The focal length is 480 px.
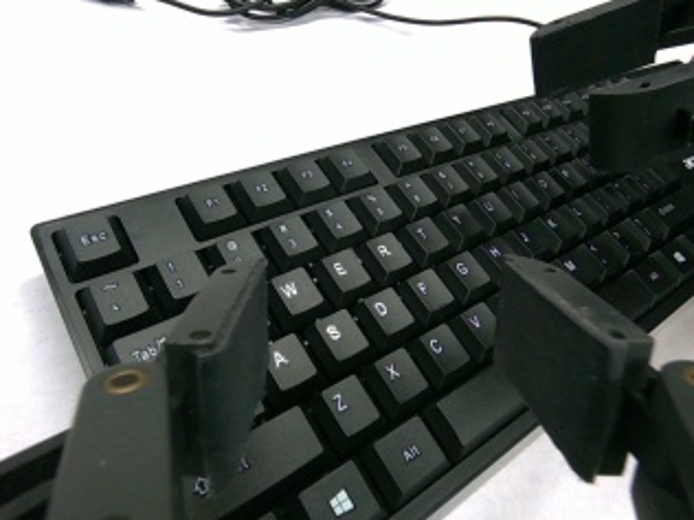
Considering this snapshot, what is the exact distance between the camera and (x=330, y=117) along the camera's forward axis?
0.238 m

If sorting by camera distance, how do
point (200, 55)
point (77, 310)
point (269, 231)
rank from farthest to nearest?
point (200, 55)
point (269, 231)
point (77, 310)

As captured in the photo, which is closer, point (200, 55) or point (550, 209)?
point (550, 209)

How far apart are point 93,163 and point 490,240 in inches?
6.16

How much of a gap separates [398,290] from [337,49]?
0.176 metres

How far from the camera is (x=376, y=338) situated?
0.497 feet

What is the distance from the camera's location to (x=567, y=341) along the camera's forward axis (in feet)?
0.256

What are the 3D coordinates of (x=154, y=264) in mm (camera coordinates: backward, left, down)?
(-141, 57, 1)

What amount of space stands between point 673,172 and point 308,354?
0.227m

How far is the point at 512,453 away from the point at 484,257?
6.9cm

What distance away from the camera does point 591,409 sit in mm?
73

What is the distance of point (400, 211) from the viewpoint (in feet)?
0.589

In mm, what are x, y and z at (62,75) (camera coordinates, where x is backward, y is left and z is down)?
(-206, 124, -81)

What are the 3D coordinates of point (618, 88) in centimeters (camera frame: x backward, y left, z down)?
(-11.7, -6.7, -4.2)

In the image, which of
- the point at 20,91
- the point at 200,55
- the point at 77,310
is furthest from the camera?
the point at 200,55

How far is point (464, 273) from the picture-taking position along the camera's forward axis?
0.172m

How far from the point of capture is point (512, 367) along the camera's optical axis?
0.318 feet

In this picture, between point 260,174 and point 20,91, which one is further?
point 20,91

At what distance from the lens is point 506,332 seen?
0.323ft

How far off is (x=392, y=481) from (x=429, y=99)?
0.692 feet

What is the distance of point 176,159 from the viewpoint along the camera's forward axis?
0.642 ft

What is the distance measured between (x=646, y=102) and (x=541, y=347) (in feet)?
0.222

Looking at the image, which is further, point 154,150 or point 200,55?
point 200,55
